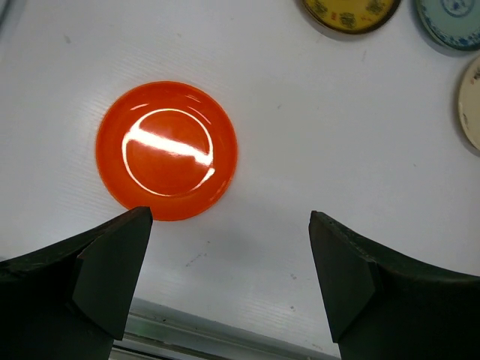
Question: Seen from the wrist camera, is moving the yellow-brown patterned plate at (x=349, y=16) toward the blue-grey patterned plate at (x=451, y=20) a move to the right or to the left?
Answer: Right.

Question: Which way, left or right, should the yellow-brown patterned plate at (x=349, y=16) be dragged across the image to reach the beige plate at (x=469, y=95)?
Answer: Right.

Question: Which way, up or down in the image, would the blue-grey patterned plate at (x=451, y=20) have to slide to end up at the beige plate at (x=469, y=95)?
Answer: Down.

Question: To land on the yellow-brown patterned plate at (x=349, y=16), should the beige plate at (x=469, y=95) move up or down on screen?
Answer: Up.

